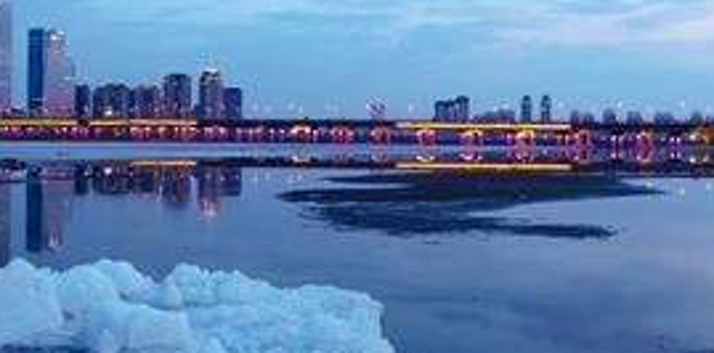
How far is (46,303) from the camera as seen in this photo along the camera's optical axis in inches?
517

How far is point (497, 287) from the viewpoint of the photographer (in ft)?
68.3

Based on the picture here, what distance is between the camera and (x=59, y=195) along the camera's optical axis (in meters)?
45.1

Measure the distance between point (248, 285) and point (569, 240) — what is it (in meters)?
14.7

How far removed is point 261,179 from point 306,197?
1625cm

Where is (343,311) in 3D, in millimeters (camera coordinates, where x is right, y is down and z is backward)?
(-202, 1967, -15838)

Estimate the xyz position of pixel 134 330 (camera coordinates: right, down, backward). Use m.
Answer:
(-2.66, 1.84, -12.86)

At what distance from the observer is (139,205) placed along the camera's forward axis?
4030cm

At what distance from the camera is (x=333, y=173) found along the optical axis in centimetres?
7365

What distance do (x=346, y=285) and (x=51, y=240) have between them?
10.2 meters

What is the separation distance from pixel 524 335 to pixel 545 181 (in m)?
47.4

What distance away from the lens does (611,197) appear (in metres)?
48.9

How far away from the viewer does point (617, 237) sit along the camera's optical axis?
30636 millimetres

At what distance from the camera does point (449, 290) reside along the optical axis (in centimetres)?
2043

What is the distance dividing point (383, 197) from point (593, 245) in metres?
19.1

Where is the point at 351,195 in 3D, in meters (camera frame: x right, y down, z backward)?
(-0.27, 0.84, -48.56)

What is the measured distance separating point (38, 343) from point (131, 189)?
37.5m

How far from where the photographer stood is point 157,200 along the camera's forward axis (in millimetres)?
43412
